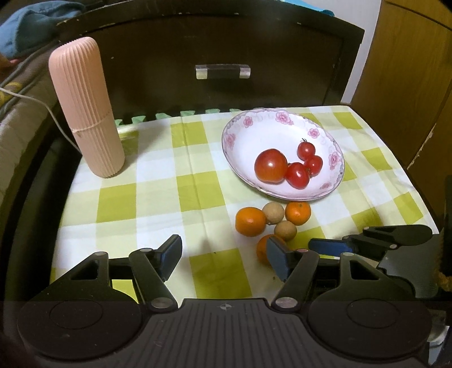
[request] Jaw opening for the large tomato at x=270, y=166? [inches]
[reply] 1.5
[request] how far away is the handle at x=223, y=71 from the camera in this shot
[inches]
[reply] 11.6
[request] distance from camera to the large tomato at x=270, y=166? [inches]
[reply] 9.5
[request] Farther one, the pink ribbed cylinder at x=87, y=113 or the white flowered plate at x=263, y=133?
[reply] white flowered plate
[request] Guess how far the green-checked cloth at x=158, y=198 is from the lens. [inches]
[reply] 9.9
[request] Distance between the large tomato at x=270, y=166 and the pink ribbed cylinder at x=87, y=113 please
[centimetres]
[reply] 21.4
